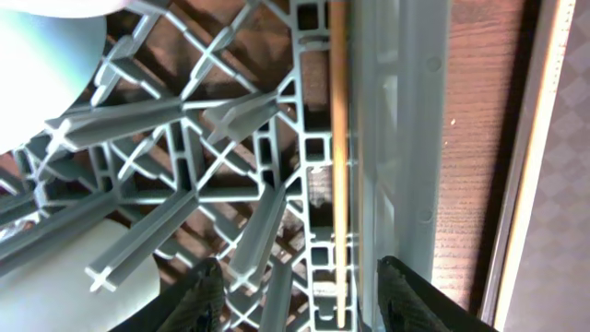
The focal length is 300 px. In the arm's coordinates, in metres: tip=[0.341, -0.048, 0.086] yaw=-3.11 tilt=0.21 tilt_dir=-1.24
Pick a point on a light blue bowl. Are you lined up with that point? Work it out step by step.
Light blue bowl: at (38, 46)
Going straight down, the gripper lands at: (303, 190)
Error right in the picture ≈ -0.088 m
Error up in the picture ≈ 0.069 m
Picture right, in the arm's axes = (cos(yaw), sin(yaw)) = (cos(-3.11), sin(-3.11)) = (-1.000, -0.032)
Picture up, in the arm's axes = (-sin(yaw), cos(yaw)) = (0.032, -1.000)
Move = error right × picture right + error up × picture up = -0.088 × (-1.000, -0.032) + 0.069 × (0.032, -1.000) = (0.090, -0.066) m
Target = tip + move = (0.341, -0.048) + (0.090, -0.066) = (0.431, -0.114) m
Length of the move = √(0.090² + (-0.066)²) = 0.112 m
Lined up (within 0.02 m)? 0.112 ≥ 0.02, so no
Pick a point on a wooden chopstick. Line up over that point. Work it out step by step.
Wooden chopstick: at (340, 158)
Going straight down, the gripper lands at: (303, 190)
Error right in the picture ≈ 0.020 m
Error up in the picture ≈ 0.019 m
Picture right, in the arm's axes = (cos(yaw), sin(yaw)) = (cos(-3.11), sin(-3.11)) = (-1.000, -0.032)
Picture up, in the arm's axes = (-sin(yaw), cos(yaw)) = (0.032, -1.000)
Move = error right × picture right + error up × picture up = 0.020 × (-1.000, -0.032) + 0.019 × (0.032, -1.000) = (-0.019, -0.020) m
Target = tip + move = (0.341, -0.048) + (-0.019, -0.020) = (0.322, -0.068) m
Length of the move = √((-0.019)² + (-0.020)²) = 0.028 m
Lined up already (within 0.02 m)? 0.028 ≥ 0.02, so no
